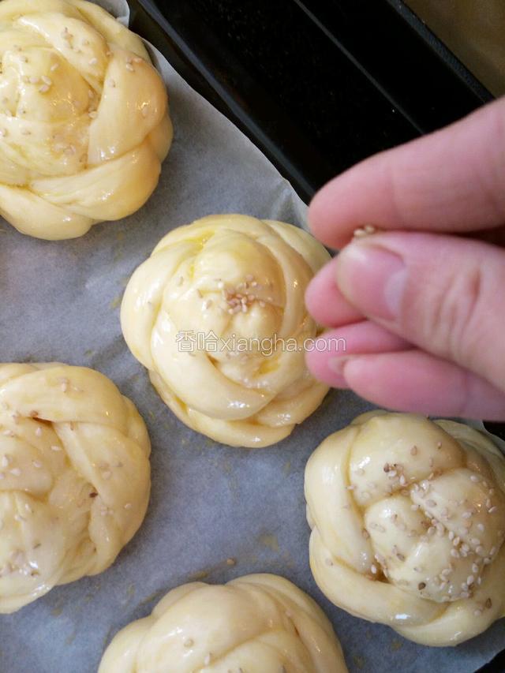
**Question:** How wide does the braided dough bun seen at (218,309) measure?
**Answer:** Around 8.8cm

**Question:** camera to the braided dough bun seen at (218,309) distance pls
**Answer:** Around 38.7cm

